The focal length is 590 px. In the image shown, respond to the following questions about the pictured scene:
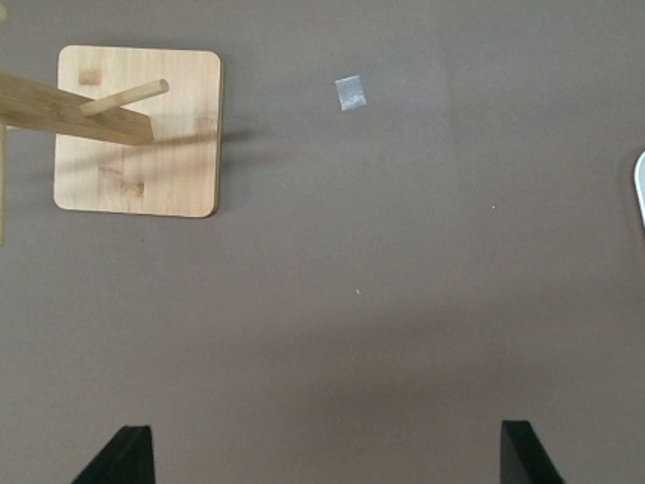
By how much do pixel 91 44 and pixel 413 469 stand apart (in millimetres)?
523

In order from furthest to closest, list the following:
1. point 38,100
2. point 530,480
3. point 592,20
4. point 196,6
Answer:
point 196,6 > point 592,20 > point 38,100 > point 530,480

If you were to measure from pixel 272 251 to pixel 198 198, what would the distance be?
8.8 cm

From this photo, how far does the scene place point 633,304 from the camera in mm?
541

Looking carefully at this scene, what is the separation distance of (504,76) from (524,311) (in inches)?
8.87

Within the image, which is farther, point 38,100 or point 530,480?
point 38,100

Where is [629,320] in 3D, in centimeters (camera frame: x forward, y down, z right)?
(54.3, 7.6, 29.3)

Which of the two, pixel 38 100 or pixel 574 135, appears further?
pixel 574 135

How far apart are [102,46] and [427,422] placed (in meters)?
0.487

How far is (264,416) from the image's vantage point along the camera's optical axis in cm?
59.4

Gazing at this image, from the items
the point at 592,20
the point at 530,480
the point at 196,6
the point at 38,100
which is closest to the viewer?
the point at 530,480

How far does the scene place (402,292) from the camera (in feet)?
1.861

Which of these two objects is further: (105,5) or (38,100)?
(105,5)

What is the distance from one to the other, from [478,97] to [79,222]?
0.410 m

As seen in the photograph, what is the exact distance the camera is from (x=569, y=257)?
0.545 meters

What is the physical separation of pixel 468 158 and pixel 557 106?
0.097m

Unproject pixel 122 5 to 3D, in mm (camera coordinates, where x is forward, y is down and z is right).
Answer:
(578, -232, -195)

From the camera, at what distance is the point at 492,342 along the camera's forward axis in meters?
0.560

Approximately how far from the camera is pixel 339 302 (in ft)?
1.889

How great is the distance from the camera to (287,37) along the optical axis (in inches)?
22.08

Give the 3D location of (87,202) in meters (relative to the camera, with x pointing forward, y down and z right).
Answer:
(0.592, -0.039, -0.229)

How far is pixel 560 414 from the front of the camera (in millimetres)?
558

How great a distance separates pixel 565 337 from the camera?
1.809 ft
